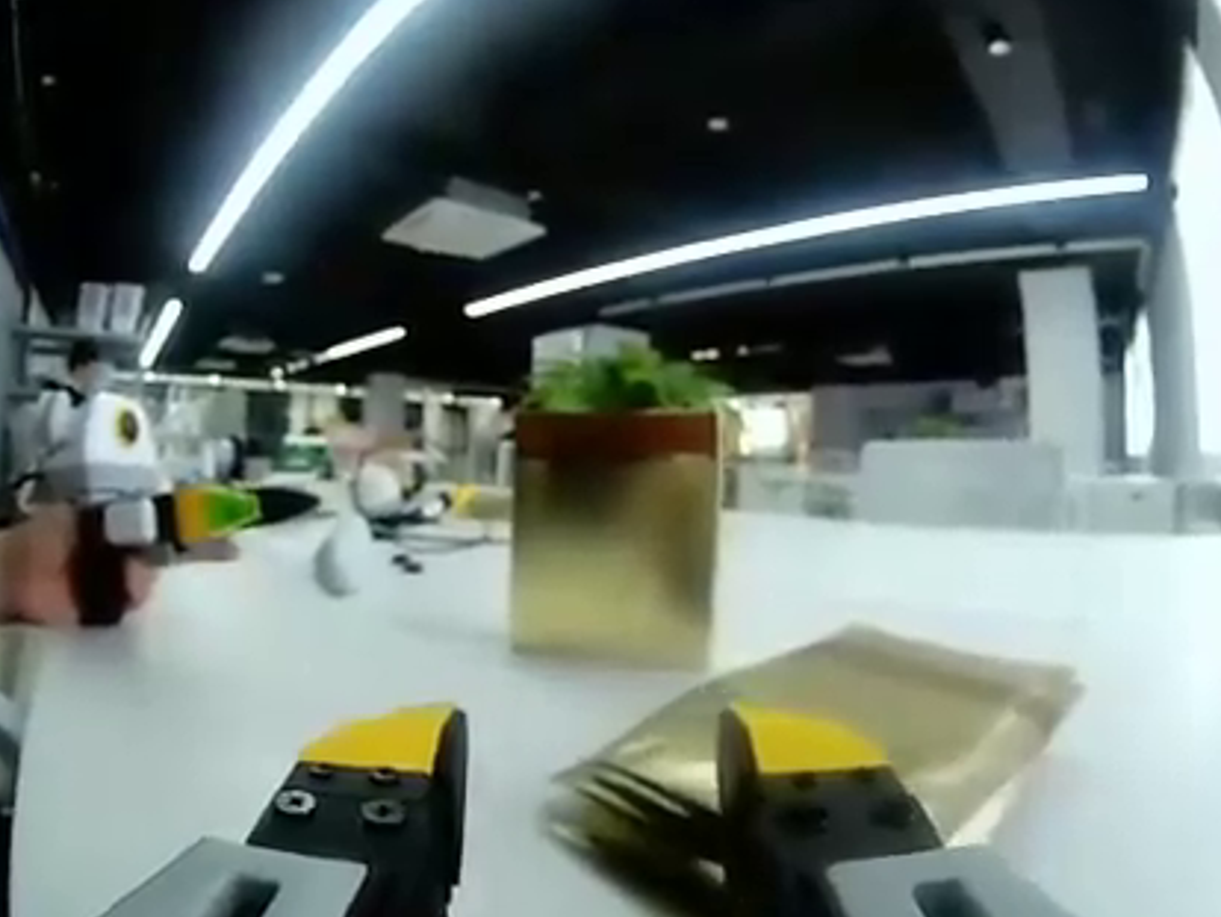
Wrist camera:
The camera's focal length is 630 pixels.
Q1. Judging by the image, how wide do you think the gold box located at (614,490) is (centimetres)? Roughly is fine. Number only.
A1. 12

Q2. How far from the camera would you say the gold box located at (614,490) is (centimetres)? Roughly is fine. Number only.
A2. 35

